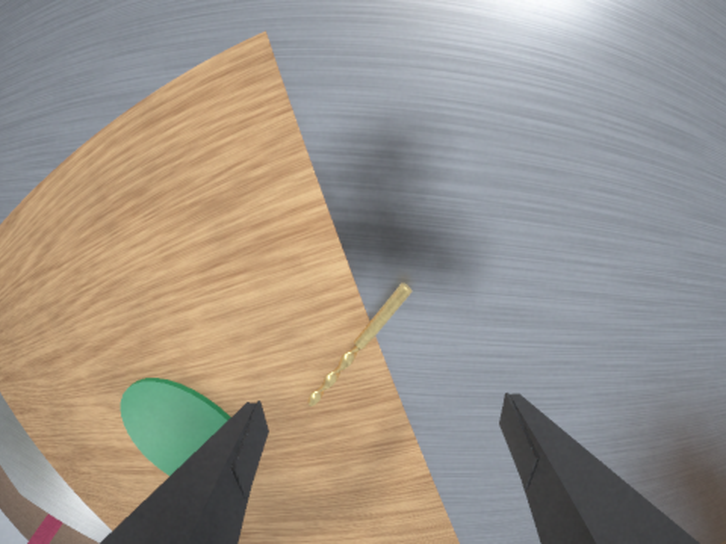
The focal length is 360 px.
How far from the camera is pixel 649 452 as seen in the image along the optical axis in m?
0.18

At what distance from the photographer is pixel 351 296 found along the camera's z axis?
6.01 inches

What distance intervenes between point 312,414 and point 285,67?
0.532 ft

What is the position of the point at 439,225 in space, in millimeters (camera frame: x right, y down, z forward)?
(30, -18, 141)

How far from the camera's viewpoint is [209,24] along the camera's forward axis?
120 millimetres

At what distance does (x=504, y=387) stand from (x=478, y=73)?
14.4 cm

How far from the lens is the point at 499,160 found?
0.428ft

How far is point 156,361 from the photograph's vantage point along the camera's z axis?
0.575 feet

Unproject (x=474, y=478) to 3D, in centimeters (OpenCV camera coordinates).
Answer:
(6.6, 12.5, 18.8)

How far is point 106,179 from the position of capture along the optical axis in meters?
0.14

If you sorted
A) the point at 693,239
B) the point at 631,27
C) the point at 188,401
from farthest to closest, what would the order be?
the point at 188,401, the point at 693,239, the point at 631,27

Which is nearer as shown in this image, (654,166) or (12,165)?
(654,166)

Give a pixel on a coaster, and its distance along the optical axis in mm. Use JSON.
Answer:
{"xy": [168, 420], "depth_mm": 185}

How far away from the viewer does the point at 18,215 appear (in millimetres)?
154

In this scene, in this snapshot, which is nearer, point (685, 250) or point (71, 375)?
point (685, 250)

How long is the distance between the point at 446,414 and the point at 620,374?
10.1cm

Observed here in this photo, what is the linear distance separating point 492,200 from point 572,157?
40 mm

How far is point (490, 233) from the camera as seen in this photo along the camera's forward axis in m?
0.14
